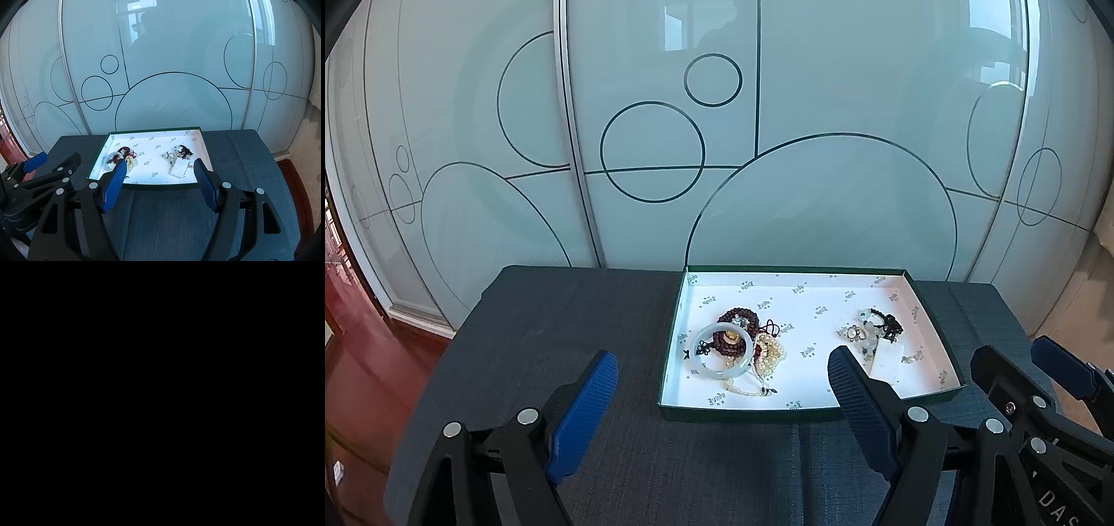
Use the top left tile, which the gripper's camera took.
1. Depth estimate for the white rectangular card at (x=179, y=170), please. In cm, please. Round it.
31 centimeters.
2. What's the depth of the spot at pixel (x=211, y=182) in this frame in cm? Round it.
8 centimeters.
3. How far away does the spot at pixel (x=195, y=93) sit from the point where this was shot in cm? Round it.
40 centimeters.
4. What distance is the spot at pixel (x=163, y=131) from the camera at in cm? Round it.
42 centimeters.
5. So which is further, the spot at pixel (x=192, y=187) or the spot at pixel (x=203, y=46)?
The spot at pixel (x=203, y=46).
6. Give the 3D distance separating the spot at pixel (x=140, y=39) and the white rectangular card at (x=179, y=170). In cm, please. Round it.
40 centimeters.
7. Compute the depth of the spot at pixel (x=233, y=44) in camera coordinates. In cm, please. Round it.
28 centimeters.
